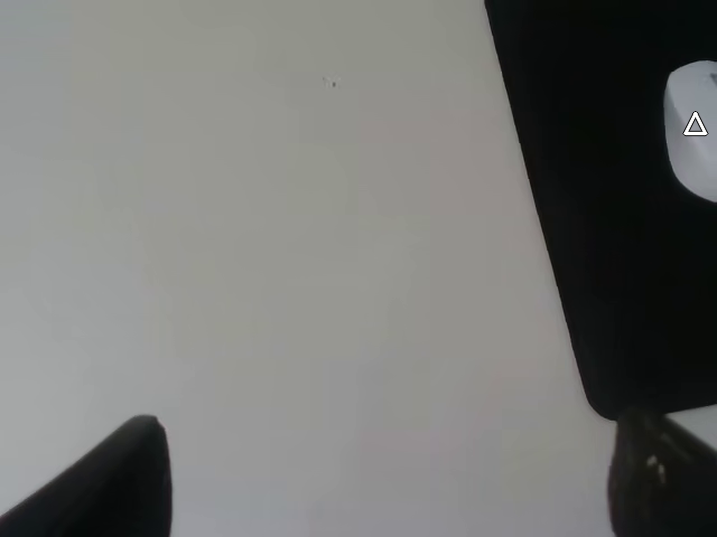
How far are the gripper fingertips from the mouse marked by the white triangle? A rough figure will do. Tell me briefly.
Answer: approx 0.37 m
